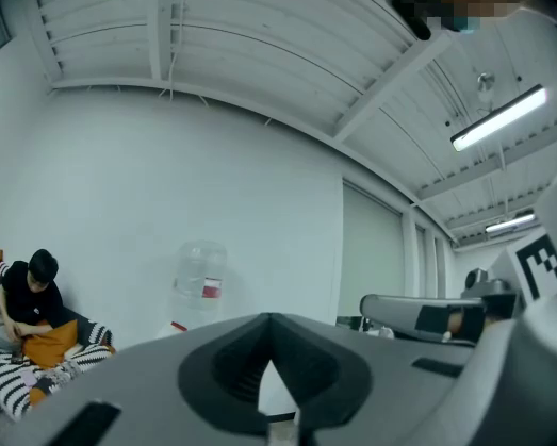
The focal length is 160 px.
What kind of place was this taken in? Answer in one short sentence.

It was taken indoors, in a room with white walls and exposed ceiling beams.

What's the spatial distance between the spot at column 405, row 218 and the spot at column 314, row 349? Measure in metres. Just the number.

3.12

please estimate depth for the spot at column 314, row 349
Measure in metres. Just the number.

0.06

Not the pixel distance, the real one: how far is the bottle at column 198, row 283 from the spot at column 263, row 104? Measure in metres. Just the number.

1.60

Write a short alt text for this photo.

Robot gripper in a white-walled room

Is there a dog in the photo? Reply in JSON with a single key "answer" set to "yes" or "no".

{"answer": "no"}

